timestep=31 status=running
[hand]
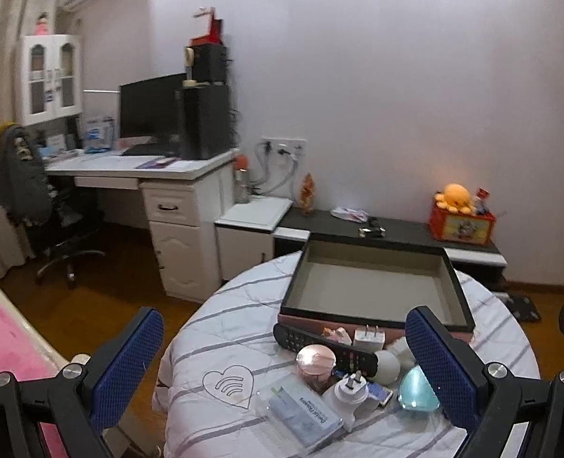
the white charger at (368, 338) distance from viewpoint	0.34 m
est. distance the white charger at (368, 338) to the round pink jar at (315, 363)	0.08 m
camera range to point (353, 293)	0.49 m
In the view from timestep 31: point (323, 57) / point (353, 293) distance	1.29 m
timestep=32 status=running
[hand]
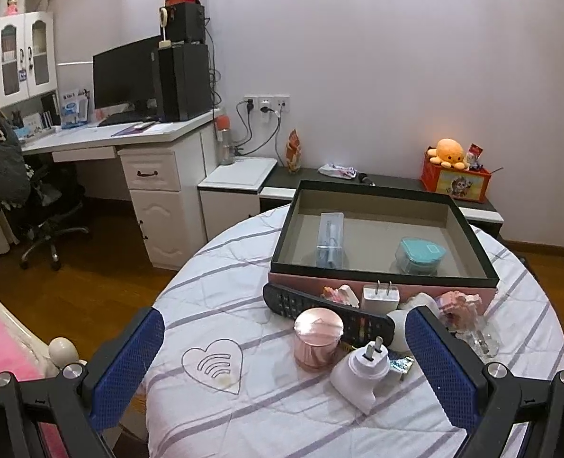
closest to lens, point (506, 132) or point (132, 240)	Point (506, 132)
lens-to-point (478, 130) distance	1.24 m
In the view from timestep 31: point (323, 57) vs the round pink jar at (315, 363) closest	The round pink jar at (315, 363)
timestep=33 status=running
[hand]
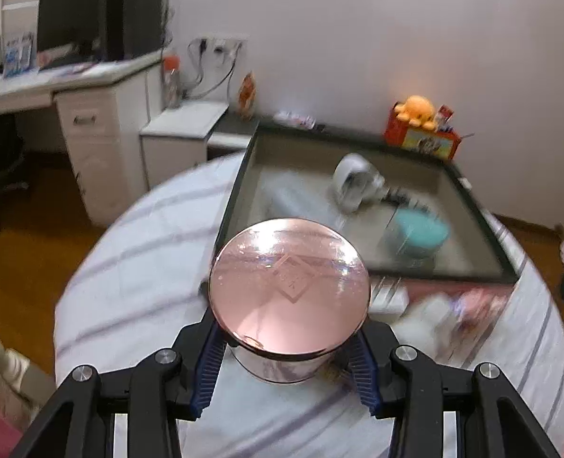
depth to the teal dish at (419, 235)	0.27 m
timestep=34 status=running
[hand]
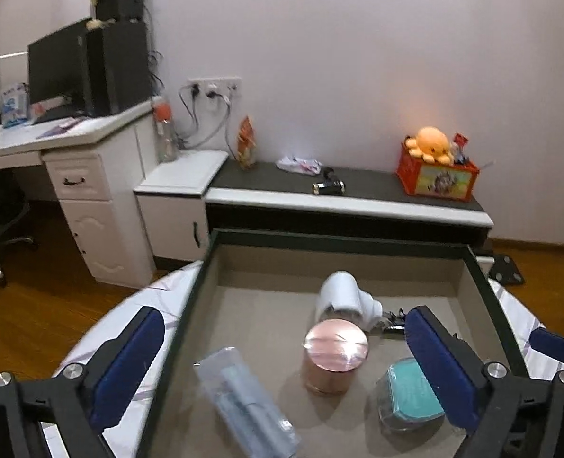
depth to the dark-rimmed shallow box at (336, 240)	0.29 m
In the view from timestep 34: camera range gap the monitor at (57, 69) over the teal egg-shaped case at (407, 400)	0.77 m
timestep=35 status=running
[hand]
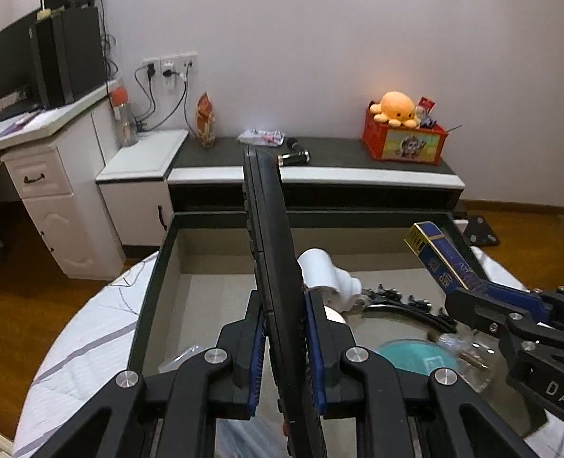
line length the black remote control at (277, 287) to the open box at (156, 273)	0.14 m
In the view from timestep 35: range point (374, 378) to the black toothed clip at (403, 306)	0.19 m
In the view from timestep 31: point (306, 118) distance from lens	1.47 m
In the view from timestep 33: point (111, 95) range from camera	0.81 m
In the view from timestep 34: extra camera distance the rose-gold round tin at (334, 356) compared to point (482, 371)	0.12 m
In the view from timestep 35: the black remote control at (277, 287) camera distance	0.10 m
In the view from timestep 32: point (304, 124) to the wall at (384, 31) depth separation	0.34 m
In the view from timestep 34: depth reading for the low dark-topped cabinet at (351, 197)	1.08 m
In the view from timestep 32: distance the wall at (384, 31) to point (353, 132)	0.56 m
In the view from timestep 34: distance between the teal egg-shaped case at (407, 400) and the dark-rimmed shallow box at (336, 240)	0.17 m
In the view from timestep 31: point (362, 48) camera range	1.24 m
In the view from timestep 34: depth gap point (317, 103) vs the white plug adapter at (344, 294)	0.93 m
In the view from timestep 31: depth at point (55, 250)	1.48 m
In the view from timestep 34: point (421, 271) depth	0.29 m
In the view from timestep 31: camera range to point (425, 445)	0.23 m
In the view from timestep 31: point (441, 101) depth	1.24 m
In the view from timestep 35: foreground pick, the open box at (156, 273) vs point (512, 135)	The open box at (156, 273)
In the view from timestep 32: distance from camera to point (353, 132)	1.42 m
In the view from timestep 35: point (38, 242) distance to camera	1.23 m
